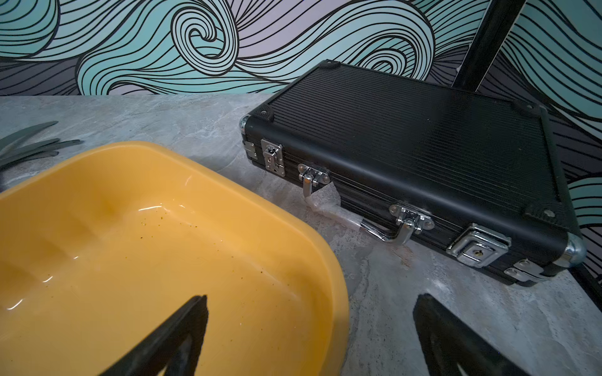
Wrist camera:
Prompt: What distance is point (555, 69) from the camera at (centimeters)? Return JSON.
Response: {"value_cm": 30.0}

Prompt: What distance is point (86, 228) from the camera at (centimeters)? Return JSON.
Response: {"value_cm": 18.3}

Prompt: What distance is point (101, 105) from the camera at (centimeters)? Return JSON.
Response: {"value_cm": 38.5}

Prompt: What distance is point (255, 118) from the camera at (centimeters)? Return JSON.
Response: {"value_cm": 23.2}

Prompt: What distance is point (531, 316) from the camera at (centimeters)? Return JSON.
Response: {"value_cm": 16.4}

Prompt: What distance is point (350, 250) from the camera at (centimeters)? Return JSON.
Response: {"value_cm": 19.5}

